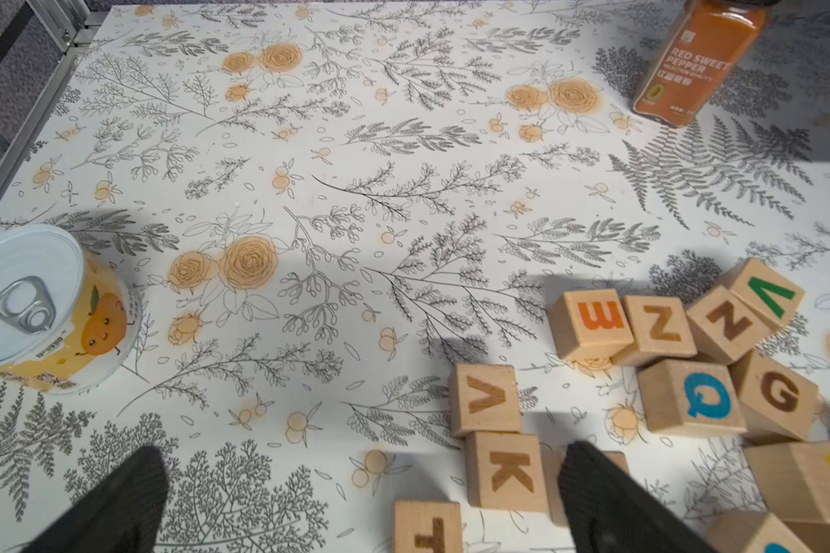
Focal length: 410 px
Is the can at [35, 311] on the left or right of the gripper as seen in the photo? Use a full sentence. The lateral correction needed for the can at [35, 311] is to the left.
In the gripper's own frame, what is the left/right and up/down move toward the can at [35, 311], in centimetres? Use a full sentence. To center the can at [35, 311] on the tool axis, the gripper moves 16.5 cm to the left and 4.0 cm down.
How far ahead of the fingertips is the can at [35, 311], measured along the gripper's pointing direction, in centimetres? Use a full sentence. Measured along the approach axis, the fingertips are short of the can at [35, 311] by 10.5 cm.
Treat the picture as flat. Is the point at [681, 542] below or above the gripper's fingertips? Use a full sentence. The point at [681, 542] appears below the gripper's fingertips in the picture.
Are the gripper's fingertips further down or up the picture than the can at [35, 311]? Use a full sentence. The gripper's fingertips are further down in the picture.
